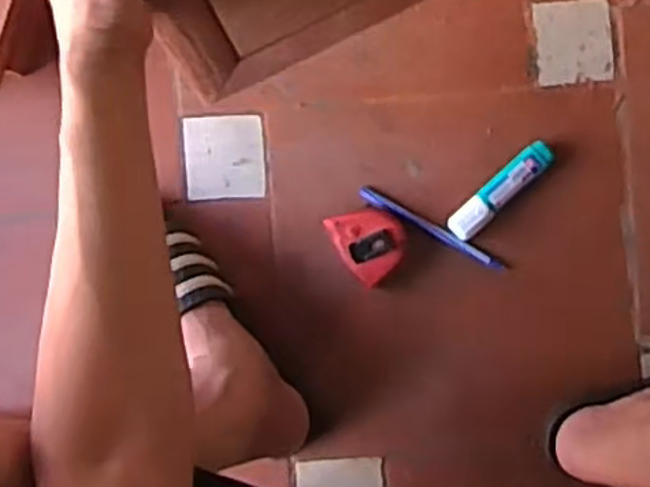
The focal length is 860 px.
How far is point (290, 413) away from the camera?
26.31 inches

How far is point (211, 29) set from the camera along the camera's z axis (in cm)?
58.5

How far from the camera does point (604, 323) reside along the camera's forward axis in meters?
0.725

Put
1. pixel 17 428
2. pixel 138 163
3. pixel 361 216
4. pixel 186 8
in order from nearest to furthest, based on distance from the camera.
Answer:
pixel 17 428
pixel 138 163
pixel 186 8
pixel 361 216

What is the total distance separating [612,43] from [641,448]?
33.6 cm

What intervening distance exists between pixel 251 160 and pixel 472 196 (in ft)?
0.619

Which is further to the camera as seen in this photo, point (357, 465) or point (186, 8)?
point (357, 465)

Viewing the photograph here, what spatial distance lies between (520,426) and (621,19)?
35.8cm

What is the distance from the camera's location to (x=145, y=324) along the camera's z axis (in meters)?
0.450

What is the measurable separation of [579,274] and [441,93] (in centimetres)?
19.5

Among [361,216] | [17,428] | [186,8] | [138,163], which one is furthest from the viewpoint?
[361,216]

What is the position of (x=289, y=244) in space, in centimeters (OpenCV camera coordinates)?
(-3.0, 0.1, 72.2)

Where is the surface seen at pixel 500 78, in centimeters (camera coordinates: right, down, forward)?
(14.9, -14.0, 72.5)

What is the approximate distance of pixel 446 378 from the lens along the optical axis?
0.735 m

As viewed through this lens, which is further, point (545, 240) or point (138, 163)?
point (545, 240)

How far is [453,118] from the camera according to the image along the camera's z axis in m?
0.726

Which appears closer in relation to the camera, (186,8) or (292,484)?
(186,8)

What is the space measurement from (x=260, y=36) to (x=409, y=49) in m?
0.159

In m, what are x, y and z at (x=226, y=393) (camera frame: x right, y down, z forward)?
(-0.070, 0.106, 0.612)

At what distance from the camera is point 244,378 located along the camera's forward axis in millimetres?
630

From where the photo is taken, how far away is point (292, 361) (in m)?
0.724

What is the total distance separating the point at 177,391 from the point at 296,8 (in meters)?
0.290

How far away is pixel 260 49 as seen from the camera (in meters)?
0.626
